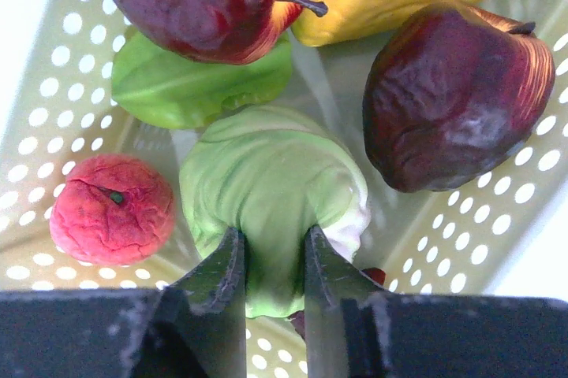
(1) Cropping steadily from the right border, which object starts losing pixels first: the red fruit at (113,212) or the food at (459,87)?
Solution: The food
(2) Which direction of camera yaw, right or left, would bring the red fruit at (113,212) closer to the middle of the image?
Solution: Left
